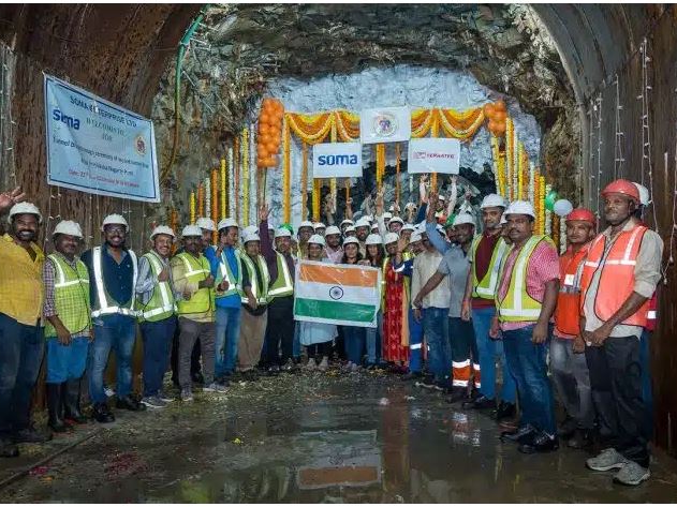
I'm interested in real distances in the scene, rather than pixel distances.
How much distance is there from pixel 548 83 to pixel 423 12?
2743 mm

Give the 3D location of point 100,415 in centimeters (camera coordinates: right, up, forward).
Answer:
(-219, -149, 611)

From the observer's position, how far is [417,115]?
14.8 metres

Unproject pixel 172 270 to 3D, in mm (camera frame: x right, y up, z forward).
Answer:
(-1763, -182, 7081)

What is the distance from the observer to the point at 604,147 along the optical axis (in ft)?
23.4

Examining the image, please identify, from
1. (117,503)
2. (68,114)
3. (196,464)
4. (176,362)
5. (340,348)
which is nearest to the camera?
(117,503)

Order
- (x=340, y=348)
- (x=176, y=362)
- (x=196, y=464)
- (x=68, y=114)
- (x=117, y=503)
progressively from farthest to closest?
(x=340, y=348) > (x=176, y=362) > (x=68, y=114) > (x=196, y=464) > (x=117, y=503)

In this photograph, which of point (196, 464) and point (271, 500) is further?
point (196, 464)

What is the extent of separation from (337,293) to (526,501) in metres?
5.42

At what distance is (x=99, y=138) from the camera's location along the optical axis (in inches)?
286

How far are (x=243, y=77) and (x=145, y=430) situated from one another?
384 inches

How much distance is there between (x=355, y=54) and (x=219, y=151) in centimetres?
368

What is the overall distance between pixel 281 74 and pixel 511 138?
208 inches

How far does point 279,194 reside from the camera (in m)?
15.3

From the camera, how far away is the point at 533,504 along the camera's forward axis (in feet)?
12.7

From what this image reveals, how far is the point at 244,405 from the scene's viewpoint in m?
6.88

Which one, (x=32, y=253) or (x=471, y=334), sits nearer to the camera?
(x=32, y=253)

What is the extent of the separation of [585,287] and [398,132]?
10.5 meters

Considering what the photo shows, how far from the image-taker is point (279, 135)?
15022mm

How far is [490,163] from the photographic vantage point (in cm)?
1520

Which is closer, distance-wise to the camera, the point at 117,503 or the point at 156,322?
the point at 117,503

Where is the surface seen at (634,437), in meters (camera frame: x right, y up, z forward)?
(1.91, -1.19, 4.37)

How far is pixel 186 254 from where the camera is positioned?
23.5 feet
